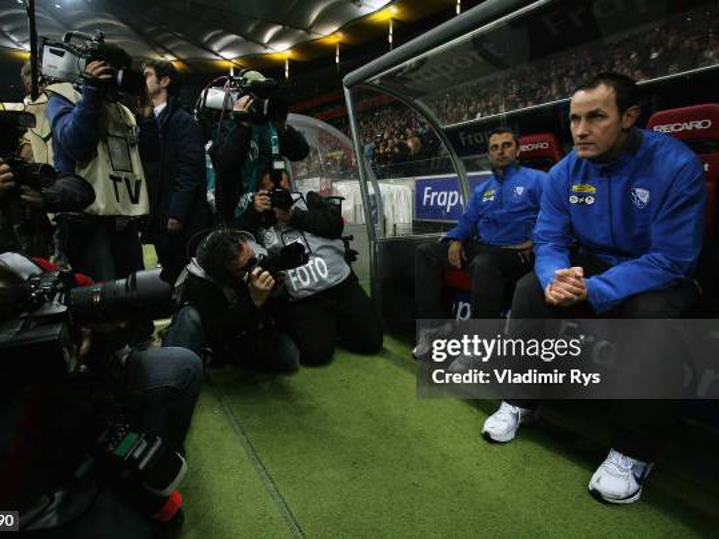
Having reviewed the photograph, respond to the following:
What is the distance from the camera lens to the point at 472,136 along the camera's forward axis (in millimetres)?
4274

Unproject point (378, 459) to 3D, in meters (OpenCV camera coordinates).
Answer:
(0.07, 0.71, 1.61)

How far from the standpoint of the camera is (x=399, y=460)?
160cm

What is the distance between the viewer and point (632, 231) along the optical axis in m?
1.63

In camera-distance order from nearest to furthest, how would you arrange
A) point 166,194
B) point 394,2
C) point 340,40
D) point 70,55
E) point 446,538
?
1. point 446,538
2. point 70,55
3. point 166,194
4. point 394,2
5. point 340,40

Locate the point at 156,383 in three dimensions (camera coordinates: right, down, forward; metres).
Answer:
(-0.64, 0.36, 1.34)

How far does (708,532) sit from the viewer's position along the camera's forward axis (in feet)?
4.18

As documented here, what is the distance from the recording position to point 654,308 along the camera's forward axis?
145 cm

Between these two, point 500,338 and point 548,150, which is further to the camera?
point 548,150

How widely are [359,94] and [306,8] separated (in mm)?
12501

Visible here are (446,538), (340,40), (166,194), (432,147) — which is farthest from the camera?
(340,40)

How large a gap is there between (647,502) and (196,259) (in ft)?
6.63

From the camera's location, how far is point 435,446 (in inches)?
67.1

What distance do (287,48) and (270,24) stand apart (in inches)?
76.8

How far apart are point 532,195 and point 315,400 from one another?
168 cm

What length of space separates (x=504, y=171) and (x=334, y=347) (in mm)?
1477

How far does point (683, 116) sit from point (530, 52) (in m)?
2.35

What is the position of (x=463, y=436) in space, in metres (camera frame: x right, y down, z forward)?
(0.42, 0.68, 1.77)

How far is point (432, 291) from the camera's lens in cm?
263

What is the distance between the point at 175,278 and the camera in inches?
94.9

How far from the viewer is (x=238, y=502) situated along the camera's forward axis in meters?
1.38

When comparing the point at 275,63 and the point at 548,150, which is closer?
the point at 548,150

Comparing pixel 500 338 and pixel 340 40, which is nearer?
pixel 500 338
